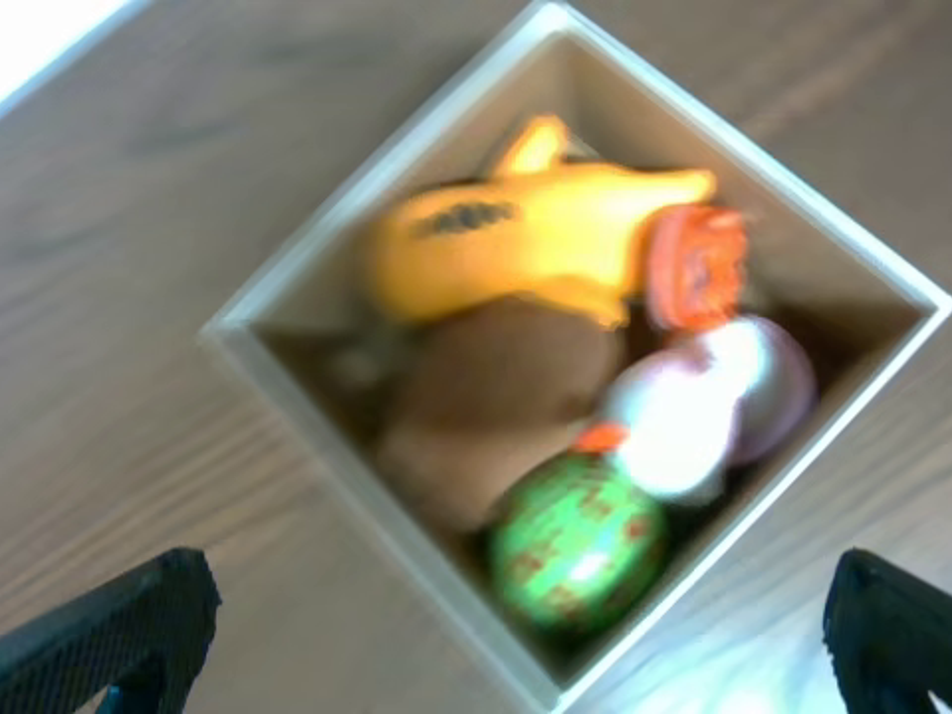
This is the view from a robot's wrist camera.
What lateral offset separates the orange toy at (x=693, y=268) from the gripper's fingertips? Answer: 7.5 centimeters to the right
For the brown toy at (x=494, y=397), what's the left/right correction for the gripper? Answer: 0.5 centimeters to the left
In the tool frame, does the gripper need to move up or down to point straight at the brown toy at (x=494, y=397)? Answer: down
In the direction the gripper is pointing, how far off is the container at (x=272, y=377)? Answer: 14.3 centimeters
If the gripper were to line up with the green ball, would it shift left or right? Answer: right
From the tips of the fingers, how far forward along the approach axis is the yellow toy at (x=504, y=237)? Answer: 18.7 centimeters
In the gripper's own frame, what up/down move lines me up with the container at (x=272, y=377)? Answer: 4.1 centimeters down
